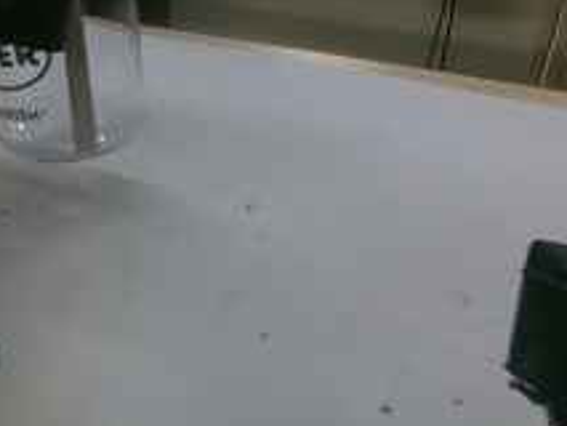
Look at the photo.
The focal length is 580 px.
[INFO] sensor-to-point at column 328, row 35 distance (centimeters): 160.1
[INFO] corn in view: No
